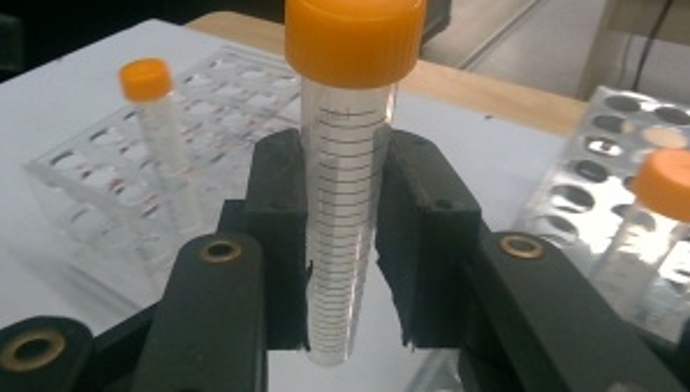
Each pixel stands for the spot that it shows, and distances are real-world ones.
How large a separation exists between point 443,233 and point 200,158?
0.627ft

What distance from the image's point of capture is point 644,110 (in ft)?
0.896

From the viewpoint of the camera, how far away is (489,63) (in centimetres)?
206.4

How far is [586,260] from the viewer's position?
192 millimetres

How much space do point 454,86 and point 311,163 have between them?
1.390ft

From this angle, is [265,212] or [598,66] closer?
[265,212]

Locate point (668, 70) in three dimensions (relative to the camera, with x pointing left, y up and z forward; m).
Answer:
(-1.212, 0.474, 1.973)

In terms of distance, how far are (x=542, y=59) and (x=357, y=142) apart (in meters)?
2.239

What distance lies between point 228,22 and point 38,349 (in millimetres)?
598

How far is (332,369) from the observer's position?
0.779 feet

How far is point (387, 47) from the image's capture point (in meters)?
0.063

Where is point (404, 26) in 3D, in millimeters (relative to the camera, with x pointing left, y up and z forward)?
(-7, 21, 63)

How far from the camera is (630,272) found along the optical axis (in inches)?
6.32

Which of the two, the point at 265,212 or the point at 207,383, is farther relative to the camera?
the point at 265,212

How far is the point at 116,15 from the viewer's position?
3.580 feet

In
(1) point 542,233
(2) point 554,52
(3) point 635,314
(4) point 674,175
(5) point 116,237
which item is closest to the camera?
(4) point 674,175

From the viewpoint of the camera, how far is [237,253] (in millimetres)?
70
